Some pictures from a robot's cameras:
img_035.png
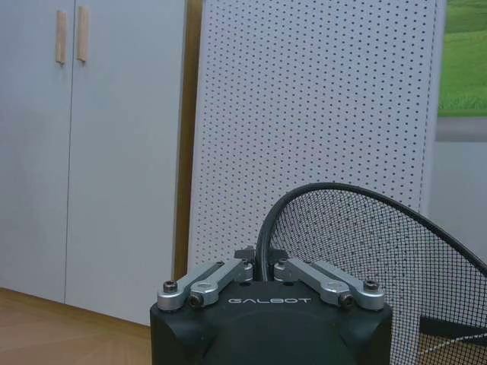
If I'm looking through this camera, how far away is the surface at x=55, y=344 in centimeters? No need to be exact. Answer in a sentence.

The distance between the lens and the surface at x=55, y=344 is 88 centimeters.

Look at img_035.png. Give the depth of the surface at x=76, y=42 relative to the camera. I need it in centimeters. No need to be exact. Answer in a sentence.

The depth of the surface at x=76, y=42 is 93 centimeters.

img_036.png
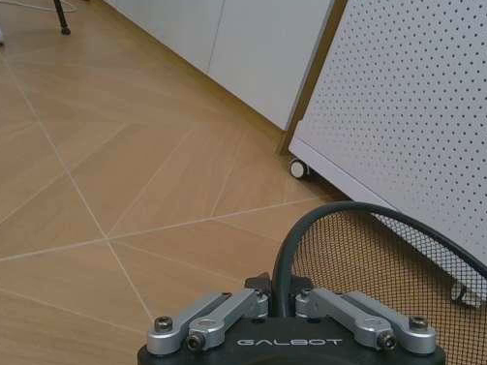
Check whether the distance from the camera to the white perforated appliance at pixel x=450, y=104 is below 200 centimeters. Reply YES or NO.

YES.

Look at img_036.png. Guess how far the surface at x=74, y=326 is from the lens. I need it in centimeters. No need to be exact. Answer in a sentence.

Measured from the camera, the surface at x=74, y=326 is 46 centimeters away.

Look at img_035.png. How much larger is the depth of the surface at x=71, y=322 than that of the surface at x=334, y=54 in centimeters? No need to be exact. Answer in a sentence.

Seen from the camera, the surface at x=71, y=322 lies further off than the surface at x=334, y=54 by about 34 centimeters.

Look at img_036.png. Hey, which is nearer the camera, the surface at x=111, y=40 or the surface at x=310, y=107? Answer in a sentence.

Of the surface at x=310, y=107 and the surface at x=111, y=40, the one nearer the lens is the surface at x=310, y=107.

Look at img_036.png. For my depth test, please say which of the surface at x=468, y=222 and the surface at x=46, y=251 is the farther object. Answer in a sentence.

Seen from the camera, of the surface at x=468, y=222 and the surface at x=46, y=251 the further one is the surface at x=468, y=222.

